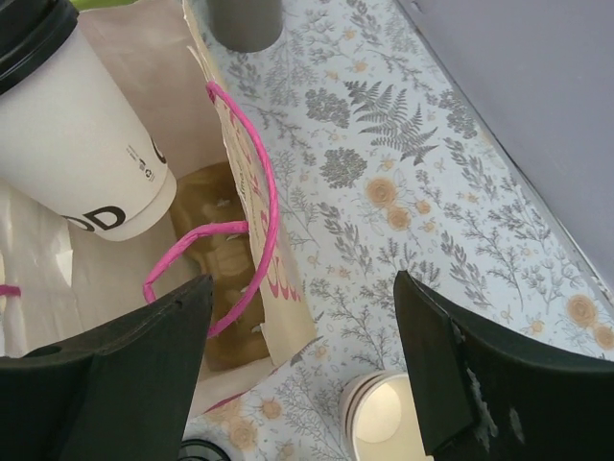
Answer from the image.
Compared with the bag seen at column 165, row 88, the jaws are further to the right in the image.
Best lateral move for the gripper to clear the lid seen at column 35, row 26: right.
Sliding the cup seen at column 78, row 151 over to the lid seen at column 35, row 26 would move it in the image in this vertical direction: up.
